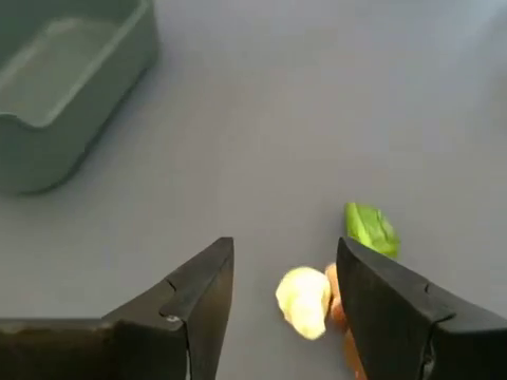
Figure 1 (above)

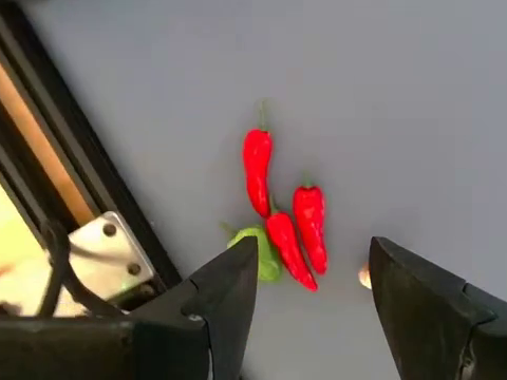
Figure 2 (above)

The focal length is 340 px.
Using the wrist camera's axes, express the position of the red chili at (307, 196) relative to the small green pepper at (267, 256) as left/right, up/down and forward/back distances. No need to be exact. right: 2 centimeters, up: 4 centimeters, back: 1 centimeter
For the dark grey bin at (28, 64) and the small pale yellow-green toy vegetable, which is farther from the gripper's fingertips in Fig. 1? the dark grey bin
